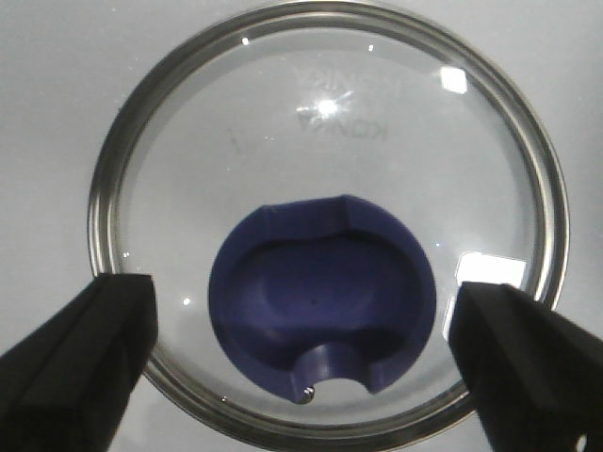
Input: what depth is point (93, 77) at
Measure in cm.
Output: 17.3 centimeters
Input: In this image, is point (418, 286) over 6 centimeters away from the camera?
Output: Yes
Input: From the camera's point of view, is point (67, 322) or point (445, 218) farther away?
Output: Point (445, 218)
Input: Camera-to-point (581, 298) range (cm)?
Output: 17.9 centimeters
